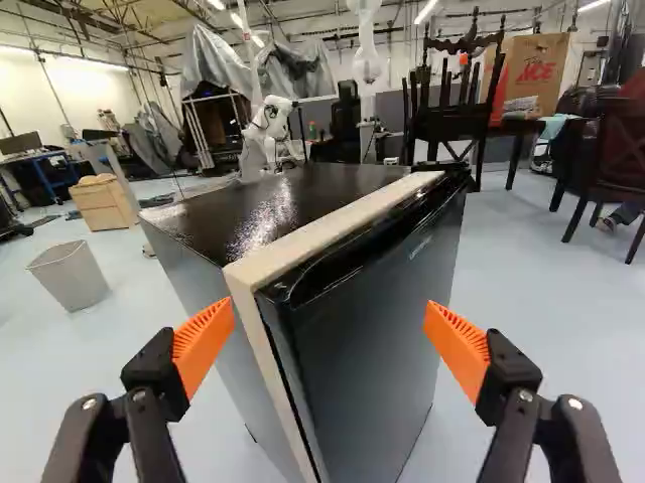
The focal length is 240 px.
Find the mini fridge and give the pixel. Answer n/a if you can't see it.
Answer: (273, 206)
